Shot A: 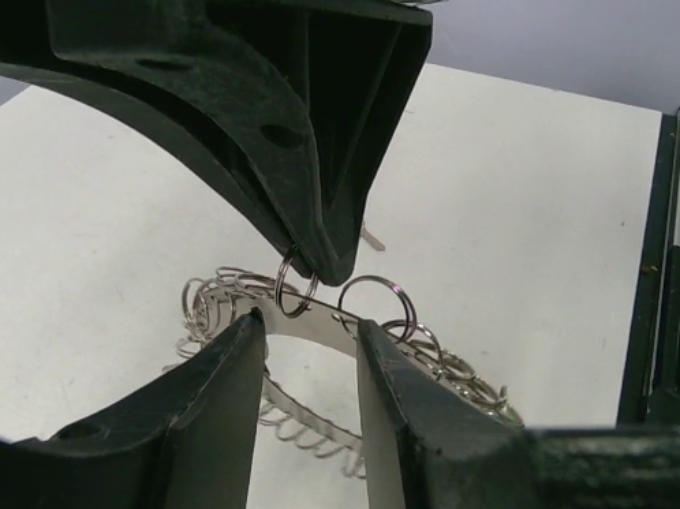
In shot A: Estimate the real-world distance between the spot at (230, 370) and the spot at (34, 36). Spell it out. Six centimetres.
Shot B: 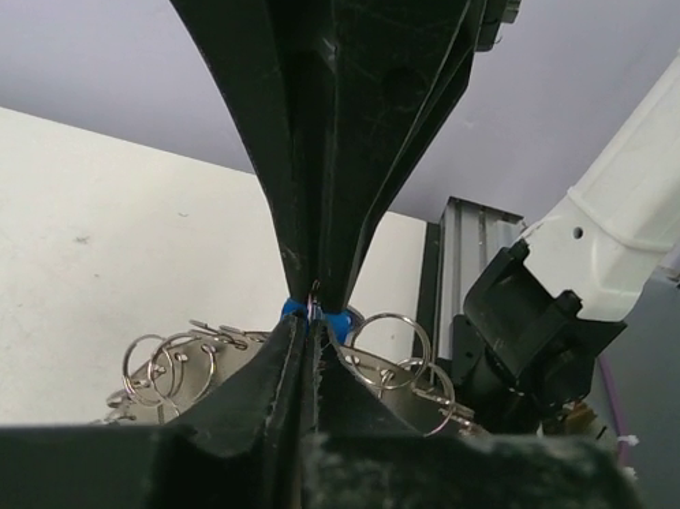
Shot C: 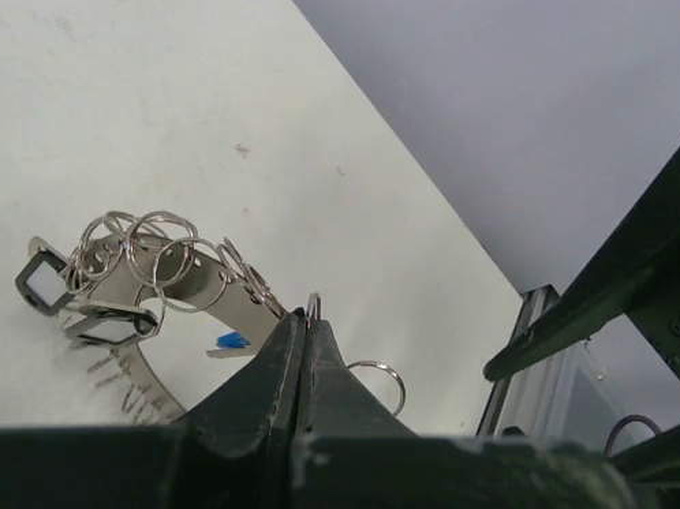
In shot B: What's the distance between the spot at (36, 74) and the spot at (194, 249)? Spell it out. Thirty-six centimetres.
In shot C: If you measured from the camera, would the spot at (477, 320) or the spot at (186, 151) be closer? The spot at (186, 151).
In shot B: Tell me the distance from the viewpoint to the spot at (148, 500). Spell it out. Three centimetres.
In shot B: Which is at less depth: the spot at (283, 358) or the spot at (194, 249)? The spot at (283, 358).
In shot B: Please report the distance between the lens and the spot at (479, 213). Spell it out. Sixty-six centimetres.
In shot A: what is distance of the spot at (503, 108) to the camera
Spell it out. Sixty centimetres.
